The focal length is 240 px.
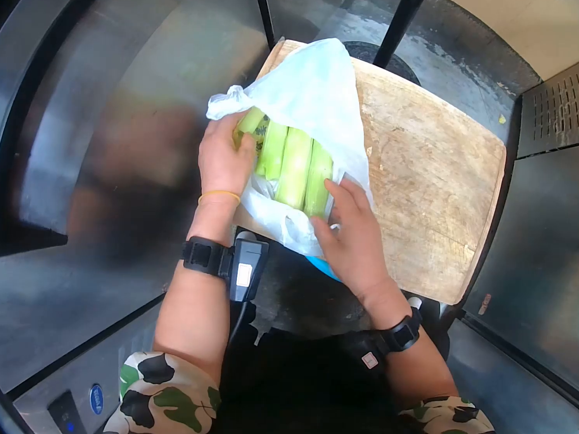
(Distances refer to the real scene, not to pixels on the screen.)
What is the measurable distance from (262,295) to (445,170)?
0.601m

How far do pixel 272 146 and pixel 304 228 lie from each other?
0.400 feet

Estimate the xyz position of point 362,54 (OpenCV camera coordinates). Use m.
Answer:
(0.241, -0.559, 0.653)

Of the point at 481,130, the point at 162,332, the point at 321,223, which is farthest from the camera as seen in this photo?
the point at 481,130

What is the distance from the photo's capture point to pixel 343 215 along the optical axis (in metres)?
0.260

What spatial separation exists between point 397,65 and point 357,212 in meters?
0.712

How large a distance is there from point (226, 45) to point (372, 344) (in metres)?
0.500

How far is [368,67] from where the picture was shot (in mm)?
333

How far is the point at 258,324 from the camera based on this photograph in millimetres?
729

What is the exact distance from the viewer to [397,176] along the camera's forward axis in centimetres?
34.1

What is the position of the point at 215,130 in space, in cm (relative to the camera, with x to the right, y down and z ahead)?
(-9.2, -10.7, 27.1)

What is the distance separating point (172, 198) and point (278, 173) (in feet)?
0.613

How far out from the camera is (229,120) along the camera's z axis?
27.2 centimetres

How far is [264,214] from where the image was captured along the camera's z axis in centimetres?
30.9

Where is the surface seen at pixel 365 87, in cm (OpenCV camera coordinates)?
(12.1, -21.3, 33.5)

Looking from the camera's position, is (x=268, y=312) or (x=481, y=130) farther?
(x=268, y=312)

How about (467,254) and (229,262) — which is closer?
(229,262)

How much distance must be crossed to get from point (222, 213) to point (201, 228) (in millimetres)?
28

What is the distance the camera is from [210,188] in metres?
0.264

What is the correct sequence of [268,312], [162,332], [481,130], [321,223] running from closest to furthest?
1. [162,332]
2. [321,223]
3. [481,130]
4. [268,312]

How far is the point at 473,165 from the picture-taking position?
1.062 ft

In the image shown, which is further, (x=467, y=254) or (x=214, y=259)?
(x=467, y=254)

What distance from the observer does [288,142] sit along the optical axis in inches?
12.57
